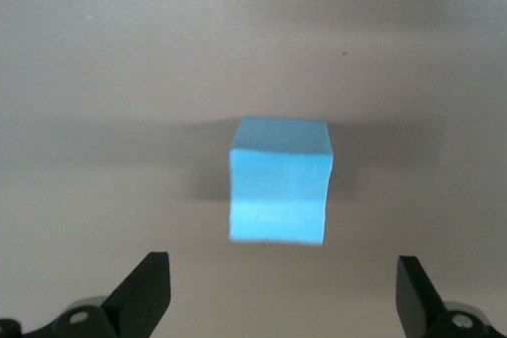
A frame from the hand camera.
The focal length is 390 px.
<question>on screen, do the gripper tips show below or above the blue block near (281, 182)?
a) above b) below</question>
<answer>b) below</answer>
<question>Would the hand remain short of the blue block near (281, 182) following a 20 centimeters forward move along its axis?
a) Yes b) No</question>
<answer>b) No</answer>
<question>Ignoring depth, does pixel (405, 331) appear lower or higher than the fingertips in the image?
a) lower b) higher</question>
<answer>a) lower</answer>
